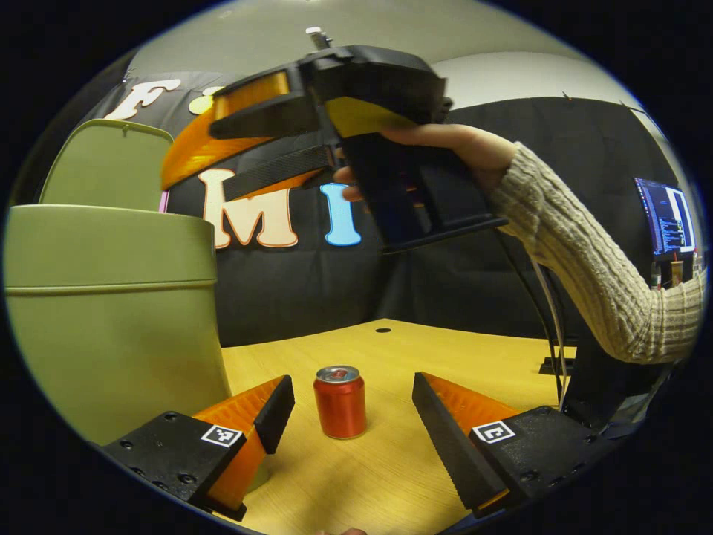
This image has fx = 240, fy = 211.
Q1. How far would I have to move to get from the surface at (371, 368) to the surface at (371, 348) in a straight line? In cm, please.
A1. It's about 14.0cm.

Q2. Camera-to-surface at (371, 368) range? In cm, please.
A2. Approximately 49.4cm.

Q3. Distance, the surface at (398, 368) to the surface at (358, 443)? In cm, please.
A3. Roughly 27.8cm.

